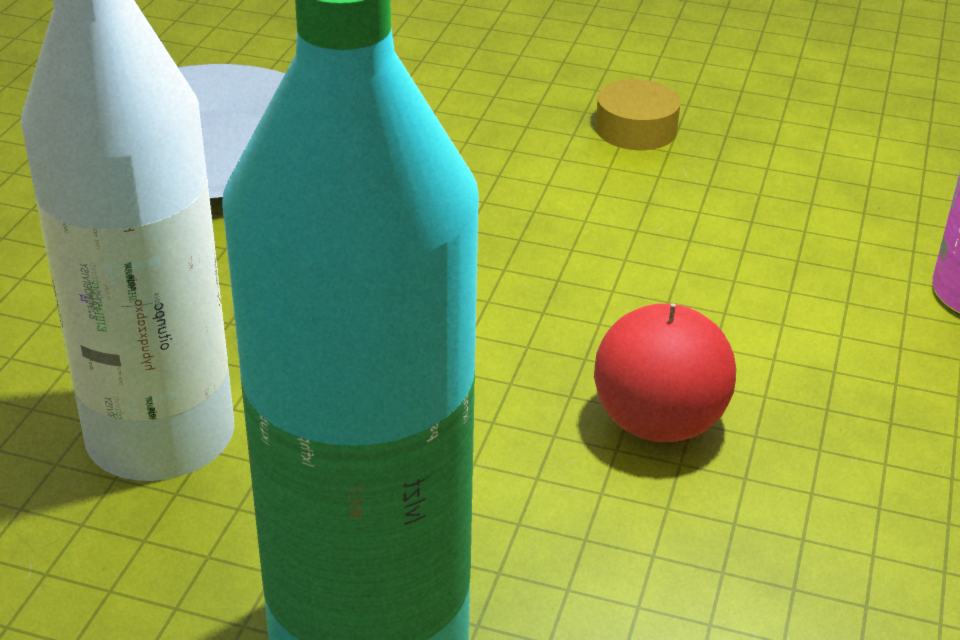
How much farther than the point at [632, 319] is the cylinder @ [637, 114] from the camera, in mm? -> 239
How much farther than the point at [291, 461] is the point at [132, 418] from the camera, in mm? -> 166
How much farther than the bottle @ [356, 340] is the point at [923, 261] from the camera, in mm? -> 394
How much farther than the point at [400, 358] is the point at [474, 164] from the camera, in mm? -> 462
